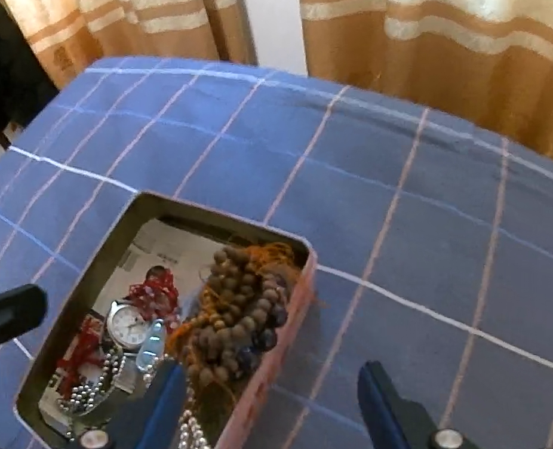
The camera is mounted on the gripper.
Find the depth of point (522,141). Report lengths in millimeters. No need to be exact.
Point (522,141) lies at roughly 642 millimeters from the camera.
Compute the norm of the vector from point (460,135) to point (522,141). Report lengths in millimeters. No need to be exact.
The direct distance between point (460,135) and point (522,141) works out to 485 millimeters.
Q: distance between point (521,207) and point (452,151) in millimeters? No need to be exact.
A straight line from point (521,207) to point (452,151) would be 81 millimeters long.
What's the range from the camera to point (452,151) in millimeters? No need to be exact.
The camera is separated from point (452,151) by 307 millimeters.
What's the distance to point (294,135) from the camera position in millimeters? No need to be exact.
In camera coordinates, point (294,135) has a depth of 343 millimeters.
